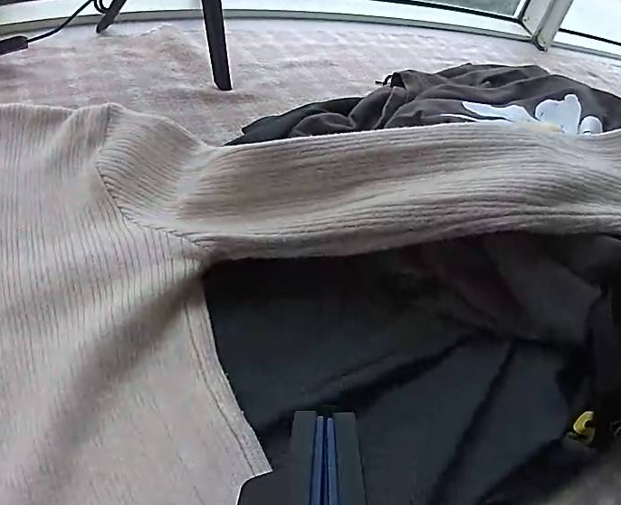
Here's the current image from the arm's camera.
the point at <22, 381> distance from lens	244 millimetres.
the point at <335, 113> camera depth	446 millimetres.
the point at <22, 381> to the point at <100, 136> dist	199 millimetres.
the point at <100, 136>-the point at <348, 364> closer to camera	The point at <348, 364>.
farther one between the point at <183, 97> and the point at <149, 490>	The point at <183, 97>.
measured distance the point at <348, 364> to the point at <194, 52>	384 millimetres.
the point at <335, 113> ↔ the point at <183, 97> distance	139 millimetres.
